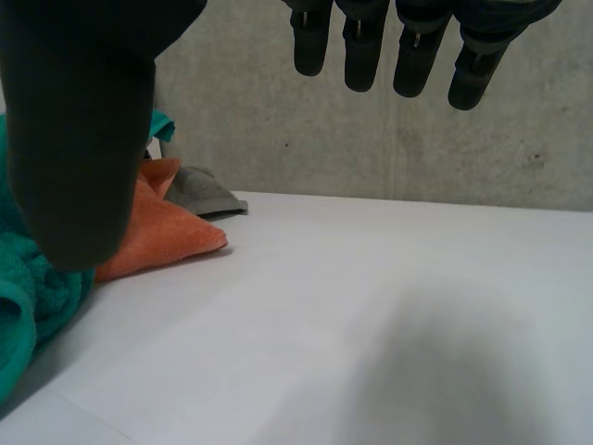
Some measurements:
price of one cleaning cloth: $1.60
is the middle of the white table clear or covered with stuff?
it's clear, with just a shadow falling on it.
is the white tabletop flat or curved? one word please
flat
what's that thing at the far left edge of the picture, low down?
it's a teal cloth that looks like a fluffy towel.
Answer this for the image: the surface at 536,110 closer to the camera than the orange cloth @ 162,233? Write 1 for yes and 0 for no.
0
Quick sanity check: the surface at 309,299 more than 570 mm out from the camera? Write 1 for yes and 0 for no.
0
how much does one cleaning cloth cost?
$1.60
